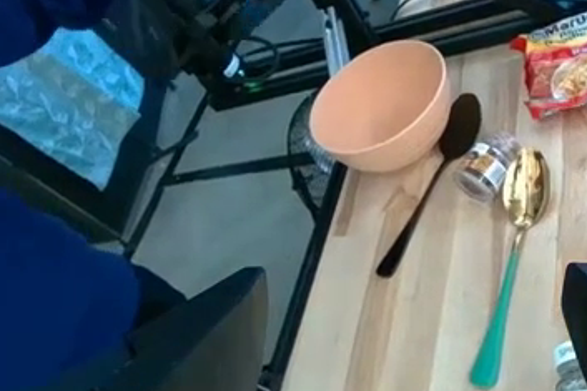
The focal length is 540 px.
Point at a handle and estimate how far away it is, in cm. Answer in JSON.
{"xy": [484, 375], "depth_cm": 39.6}
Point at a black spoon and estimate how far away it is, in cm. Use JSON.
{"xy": [466, 112], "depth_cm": 53.8}
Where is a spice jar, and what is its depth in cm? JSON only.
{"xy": [488, 158], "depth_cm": 46.5}
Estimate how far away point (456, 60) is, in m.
0.626
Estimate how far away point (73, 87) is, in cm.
230.3
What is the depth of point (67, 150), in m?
2.158
